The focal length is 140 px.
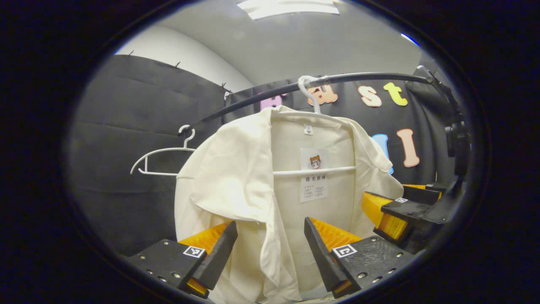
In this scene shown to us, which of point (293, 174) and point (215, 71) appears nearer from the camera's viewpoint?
point (293, 174)

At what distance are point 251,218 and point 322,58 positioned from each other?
2439mm

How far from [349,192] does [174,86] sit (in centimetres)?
127.0

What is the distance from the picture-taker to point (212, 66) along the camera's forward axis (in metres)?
1.293

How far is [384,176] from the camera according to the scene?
16.8 cm

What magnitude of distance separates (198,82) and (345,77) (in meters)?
1.302

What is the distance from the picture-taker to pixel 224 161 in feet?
0.468

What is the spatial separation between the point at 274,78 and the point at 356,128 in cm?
248.5

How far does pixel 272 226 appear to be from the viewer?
0.095m

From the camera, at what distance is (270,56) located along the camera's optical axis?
1599 millimetres

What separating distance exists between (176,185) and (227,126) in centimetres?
10.8

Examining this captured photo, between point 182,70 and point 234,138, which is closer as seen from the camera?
point 234,138

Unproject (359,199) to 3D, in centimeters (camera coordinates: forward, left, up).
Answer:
(19.7, -16.7, -9.5)

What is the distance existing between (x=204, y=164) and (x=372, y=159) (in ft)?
0.865

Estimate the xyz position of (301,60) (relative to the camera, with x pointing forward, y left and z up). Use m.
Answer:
(1.635, -0.523, 1.705)

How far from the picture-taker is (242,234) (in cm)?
15.7

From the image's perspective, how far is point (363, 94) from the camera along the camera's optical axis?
750mm

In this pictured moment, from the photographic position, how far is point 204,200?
4.84 inches

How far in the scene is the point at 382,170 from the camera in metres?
0.173

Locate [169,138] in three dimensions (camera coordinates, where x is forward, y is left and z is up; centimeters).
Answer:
(70.8, 65.5, 11.7)

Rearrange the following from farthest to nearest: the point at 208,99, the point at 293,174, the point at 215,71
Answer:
the point at 215,71
the point at 208,99
the point at 293,174

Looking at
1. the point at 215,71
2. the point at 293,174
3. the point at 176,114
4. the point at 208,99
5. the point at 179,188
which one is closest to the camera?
the point at 179,188

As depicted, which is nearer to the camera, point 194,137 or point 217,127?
point 194,137
